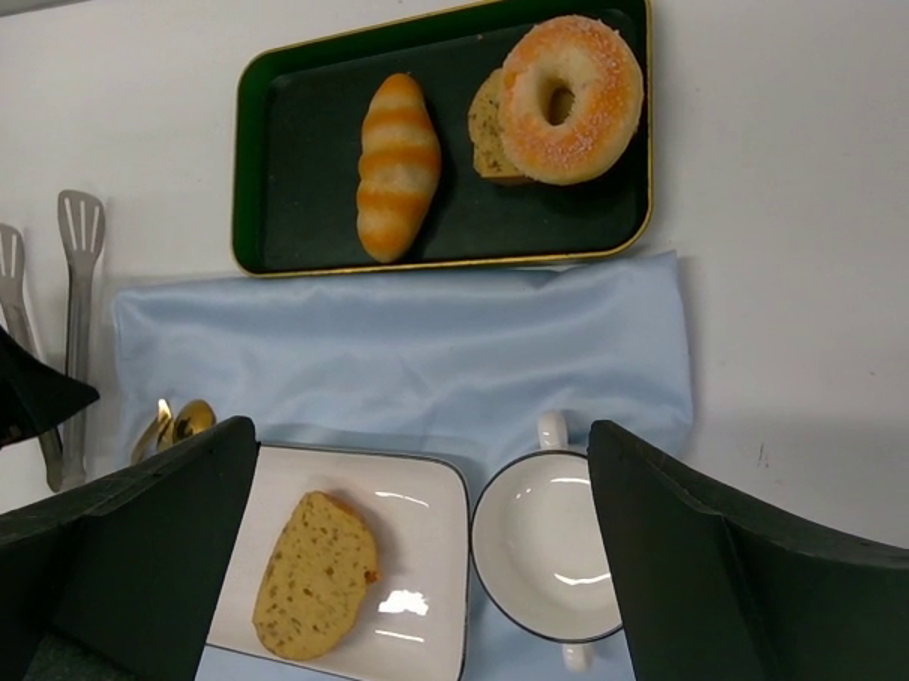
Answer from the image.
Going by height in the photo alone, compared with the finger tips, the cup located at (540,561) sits lower.
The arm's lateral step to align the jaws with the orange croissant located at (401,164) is 0.024 m left.
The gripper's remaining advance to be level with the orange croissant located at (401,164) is 0.270 m.
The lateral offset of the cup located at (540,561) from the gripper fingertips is 0.066 m right.
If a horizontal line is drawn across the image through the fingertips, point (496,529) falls below it.
